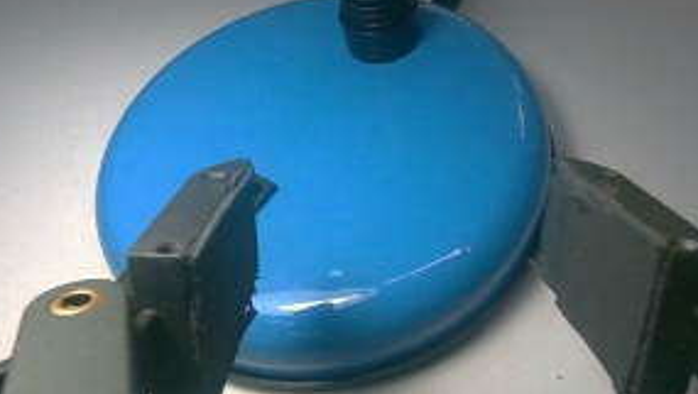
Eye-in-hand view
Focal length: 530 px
> Check if the spot at x=682, y=302 is closer to camera than the spot at x=461, y=338.
yes
> Okay, how far behind the spot at x=574, y=378 does the spot at x=280, y=155 sit, in inches? Roughly is fine.
1
> Does the camera see the spot at x=503, y=94 at a greater distance than the spot at x=52, y=84?
no
> Report the depth value at the spot at x=106, y=214. Measure in inches. Roughly is fine.
6
> What's the 3D distance the spot at x=280, y=155 to the spot at x=106, y=214, in inches? Roughly is fine.
2
> From the spot at x=682, y=302, how far is the spot at x=52, y=84, in inches? Roughly is fine.
10
> What's the length of the vector from the spot at x=503, y=94 to the spot at x=574, y=378, in inches? Roughly is fine.
3
